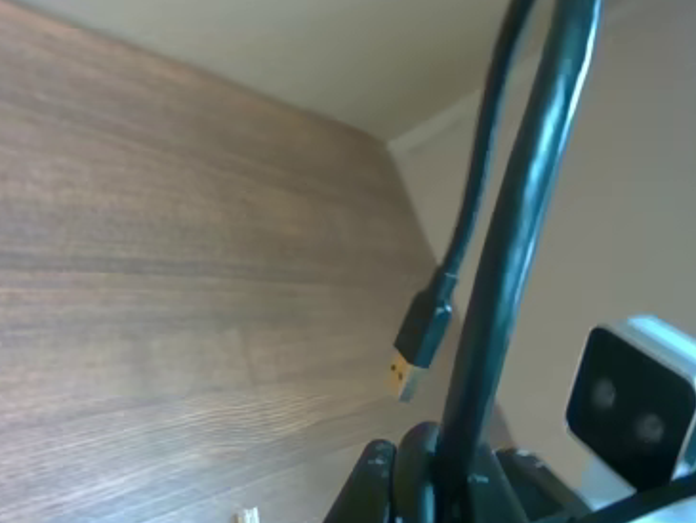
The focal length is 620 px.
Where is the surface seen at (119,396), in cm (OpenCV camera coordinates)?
(-14.8, 8.8, 43.0)

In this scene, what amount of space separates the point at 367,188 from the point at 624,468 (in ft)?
2.331

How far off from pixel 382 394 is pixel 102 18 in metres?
0.448

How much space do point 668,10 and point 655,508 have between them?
81.3 cm

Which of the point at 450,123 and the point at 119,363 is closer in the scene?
the point at 119,363

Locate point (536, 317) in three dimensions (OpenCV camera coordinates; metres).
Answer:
(0.269, 0.080, 0.855)

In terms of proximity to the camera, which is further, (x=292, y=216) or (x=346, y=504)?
(x=292, y=216)

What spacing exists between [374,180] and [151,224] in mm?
435

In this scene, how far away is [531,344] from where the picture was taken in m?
0.860

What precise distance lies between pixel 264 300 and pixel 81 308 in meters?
0.180

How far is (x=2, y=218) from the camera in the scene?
425 mm

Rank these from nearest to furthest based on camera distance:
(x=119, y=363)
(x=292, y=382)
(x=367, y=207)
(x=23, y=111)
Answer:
1. (x=119, y=363)
2. (x=23, y=111)
3. (x=292, y=382)
4. (x=367, y=207)

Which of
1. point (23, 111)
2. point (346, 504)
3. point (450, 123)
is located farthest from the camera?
point (450, 123)

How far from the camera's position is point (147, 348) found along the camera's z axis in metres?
0.464

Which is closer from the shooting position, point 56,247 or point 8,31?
point 56,247

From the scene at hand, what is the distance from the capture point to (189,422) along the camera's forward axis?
1.517ft

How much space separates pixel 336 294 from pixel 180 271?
207mm

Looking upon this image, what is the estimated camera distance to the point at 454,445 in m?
0.082

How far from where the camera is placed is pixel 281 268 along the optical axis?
0.630 metres

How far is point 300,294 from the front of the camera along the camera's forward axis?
636 mm

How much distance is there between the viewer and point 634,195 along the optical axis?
2.587 ft

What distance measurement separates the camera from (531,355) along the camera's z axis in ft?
2.819

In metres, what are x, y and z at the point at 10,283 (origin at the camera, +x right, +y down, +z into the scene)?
(-0.205, 0.013, 0.409)
